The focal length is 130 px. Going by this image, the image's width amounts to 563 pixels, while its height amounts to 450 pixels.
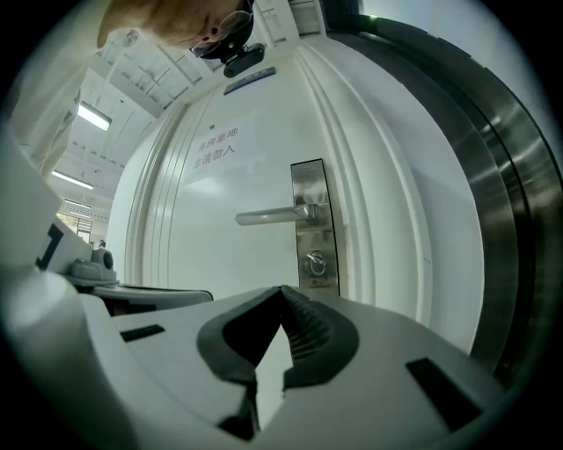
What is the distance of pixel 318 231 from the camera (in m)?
0.225

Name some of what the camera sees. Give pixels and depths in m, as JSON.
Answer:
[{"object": "lever handle", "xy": [273, 214], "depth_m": 0.198}, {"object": "steel lock plate", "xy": [308, 180], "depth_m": 0.257}, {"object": "white door", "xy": [220, 256], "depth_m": 0.297}]

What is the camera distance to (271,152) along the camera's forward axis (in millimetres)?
311

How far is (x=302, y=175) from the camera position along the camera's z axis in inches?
10.44

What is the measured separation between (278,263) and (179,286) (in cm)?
34.6

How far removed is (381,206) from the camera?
0.170 meters

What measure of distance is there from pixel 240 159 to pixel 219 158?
9.2cm

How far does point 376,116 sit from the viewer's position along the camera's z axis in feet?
0.609

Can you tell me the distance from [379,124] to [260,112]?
0.361 m

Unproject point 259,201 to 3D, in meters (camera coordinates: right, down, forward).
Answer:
(-0.051, -0.046, 0.291)

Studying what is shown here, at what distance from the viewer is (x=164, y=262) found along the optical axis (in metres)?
0.372

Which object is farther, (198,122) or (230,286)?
(198,122)

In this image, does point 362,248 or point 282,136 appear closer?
point 362,248

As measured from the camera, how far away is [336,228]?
0.741 feet

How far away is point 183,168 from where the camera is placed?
44.2 centimetres

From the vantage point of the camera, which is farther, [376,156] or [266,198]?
[266,198]

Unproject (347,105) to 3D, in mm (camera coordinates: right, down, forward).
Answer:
(148, -265, 222)

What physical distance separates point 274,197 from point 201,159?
34.5 centimetres
